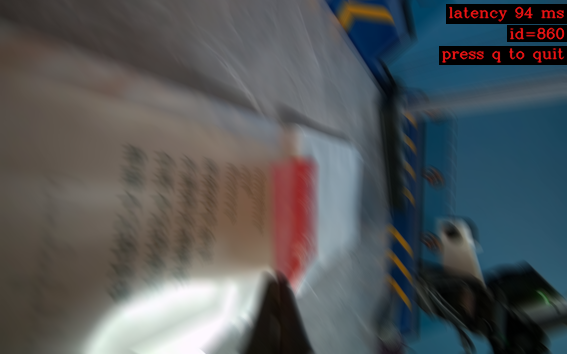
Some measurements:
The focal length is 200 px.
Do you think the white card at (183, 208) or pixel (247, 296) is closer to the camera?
white card at (183, 208)
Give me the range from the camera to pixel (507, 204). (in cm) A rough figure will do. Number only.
53
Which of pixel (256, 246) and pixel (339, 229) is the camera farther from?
pixel (339, 229)
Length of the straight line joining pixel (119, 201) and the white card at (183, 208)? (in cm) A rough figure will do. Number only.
3
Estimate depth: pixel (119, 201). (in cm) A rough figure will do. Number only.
8
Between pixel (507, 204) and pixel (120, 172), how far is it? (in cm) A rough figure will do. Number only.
82
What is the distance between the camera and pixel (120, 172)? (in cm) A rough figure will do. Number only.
8
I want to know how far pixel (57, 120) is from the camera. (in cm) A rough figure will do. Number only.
7
